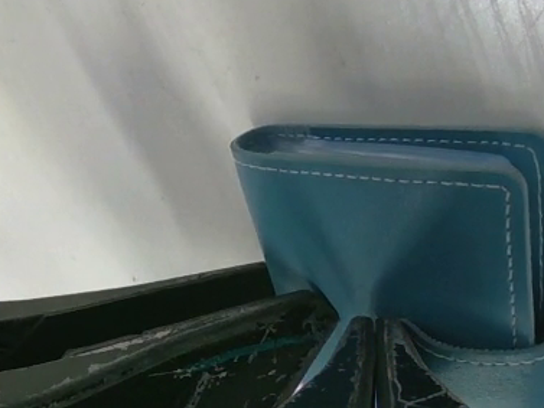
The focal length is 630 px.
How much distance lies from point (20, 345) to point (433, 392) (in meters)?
0.10

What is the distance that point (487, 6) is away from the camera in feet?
0.37

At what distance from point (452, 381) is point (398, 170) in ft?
0.16

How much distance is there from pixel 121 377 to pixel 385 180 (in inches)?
2.65

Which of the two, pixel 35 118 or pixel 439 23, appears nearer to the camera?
pixel 439 23

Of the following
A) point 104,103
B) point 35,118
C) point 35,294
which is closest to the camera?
point 104,103

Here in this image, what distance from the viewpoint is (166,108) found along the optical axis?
181 millimetres

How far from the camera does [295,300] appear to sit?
153mm

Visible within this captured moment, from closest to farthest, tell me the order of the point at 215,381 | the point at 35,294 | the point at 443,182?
the point at 443,182 < the point at 215,381 < the point at 35,294

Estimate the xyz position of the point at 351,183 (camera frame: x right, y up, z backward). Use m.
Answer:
(0.017, 0.004, -0.135)

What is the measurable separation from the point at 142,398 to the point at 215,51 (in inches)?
3.28

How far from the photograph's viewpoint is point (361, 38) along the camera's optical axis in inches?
5.25

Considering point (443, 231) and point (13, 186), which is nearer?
point (443, 231)

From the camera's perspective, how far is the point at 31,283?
289 mm

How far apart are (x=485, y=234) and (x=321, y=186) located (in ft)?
0.13

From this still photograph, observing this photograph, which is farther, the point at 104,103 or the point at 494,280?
the point at 104,103

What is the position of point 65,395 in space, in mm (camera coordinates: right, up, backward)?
(-38, -37, -123)

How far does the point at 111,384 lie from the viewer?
5.14 inches

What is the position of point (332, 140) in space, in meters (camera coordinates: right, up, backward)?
(0.015, 0.015, -0.148)

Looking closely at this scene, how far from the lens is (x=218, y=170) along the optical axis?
0.18 metres

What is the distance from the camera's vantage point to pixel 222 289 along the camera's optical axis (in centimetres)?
17.4

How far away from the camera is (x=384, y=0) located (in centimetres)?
12.6

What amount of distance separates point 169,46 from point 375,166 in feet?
0.23
